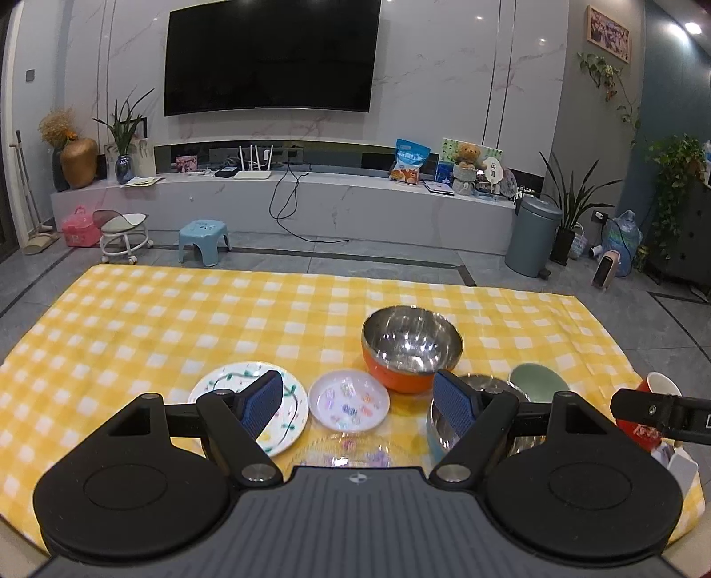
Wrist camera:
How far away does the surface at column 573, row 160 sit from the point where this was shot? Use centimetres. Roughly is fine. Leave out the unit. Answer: 170
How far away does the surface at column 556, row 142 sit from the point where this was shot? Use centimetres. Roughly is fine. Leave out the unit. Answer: 167
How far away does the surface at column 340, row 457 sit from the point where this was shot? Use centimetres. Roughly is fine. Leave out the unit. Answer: 33
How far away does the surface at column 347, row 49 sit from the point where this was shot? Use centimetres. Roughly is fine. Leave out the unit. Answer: 138
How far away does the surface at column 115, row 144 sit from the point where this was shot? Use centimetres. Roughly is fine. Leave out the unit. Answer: 157
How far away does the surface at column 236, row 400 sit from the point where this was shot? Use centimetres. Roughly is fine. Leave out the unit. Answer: 10
